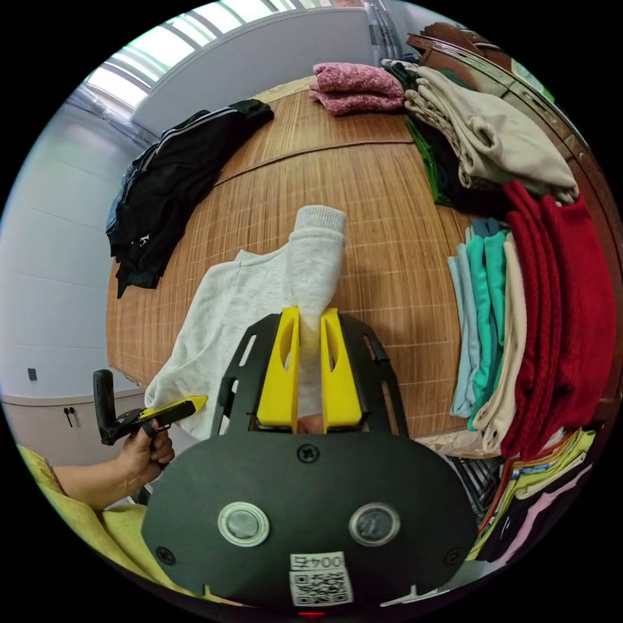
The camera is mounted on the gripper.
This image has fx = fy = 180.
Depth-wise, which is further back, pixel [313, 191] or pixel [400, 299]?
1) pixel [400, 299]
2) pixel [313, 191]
2

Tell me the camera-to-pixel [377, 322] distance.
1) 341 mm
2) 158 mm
1

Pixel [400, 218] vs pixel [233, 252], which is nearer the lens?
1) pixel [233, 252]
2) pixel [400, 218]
2

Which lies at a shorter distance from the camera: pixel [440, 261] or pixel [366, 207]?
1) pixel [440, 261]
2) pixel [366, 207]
1

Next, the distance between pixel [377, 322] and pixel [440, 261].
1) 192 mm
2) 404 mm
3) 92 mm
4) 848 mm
1

